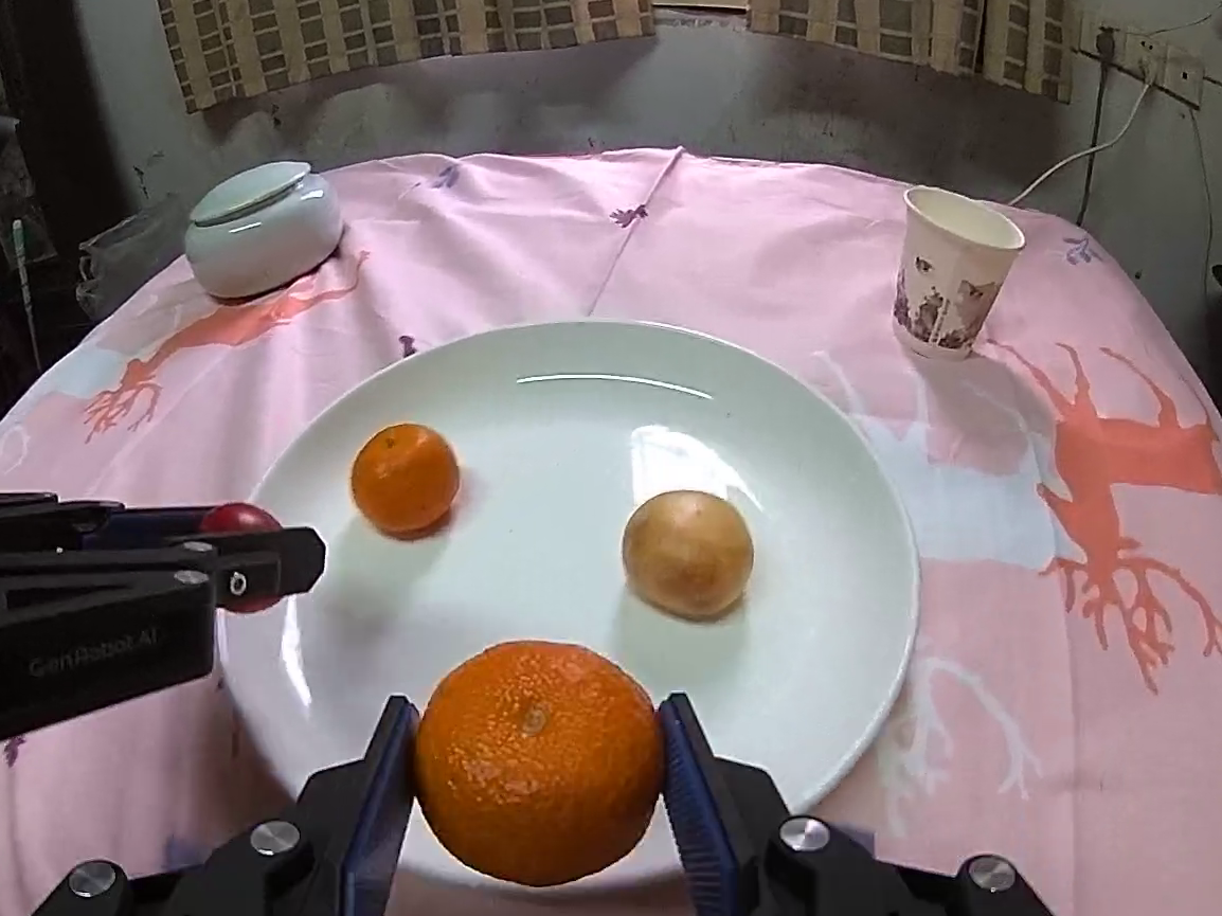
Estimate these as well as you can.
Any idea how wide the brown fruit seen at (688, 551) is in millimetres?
44 millimetres

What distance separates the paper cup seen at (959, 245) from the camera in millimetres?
248 millimetres

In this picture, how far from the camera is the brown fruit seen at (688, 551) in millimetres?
209 millimetres

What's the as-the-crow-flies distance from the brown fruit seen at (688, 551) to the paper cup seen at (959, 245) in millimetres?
223 millimetres

